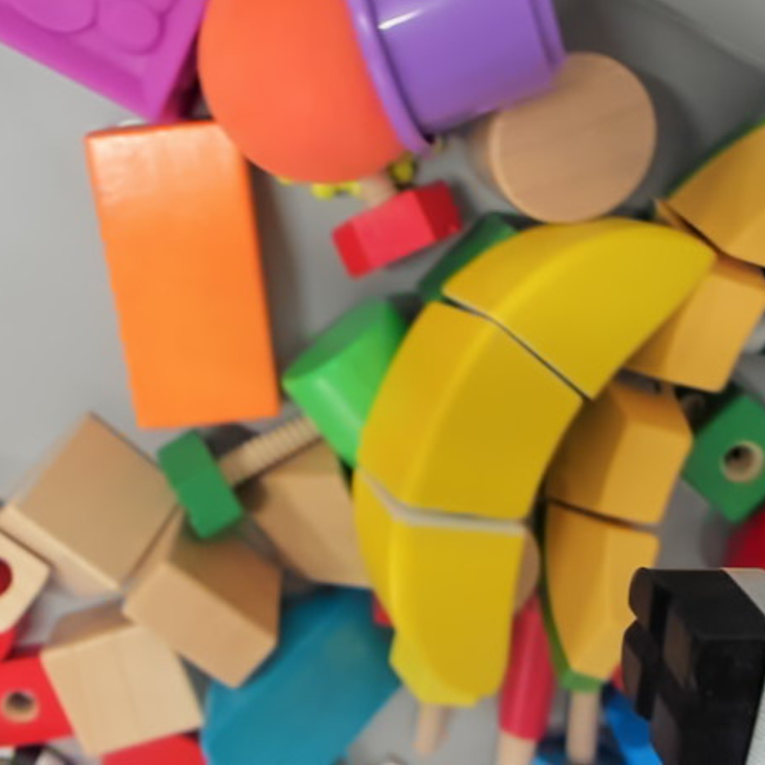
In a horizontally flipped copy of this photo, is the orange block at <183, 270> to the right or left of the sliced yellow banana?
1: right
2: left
1
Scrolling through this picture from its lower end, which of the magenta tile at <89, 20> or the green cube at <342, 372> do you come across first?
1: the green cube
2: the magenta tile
1
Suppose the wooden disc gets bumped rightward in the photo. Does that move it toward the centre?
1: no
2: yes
1
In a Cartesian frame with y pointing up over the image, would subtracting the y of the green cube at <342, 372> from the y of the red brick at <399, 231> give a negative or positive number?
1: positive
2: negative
1
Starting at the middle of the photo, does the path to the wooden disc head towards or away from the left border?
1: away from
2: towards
1
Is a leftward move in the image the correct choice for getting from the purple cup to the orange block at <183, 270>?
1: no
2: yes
2
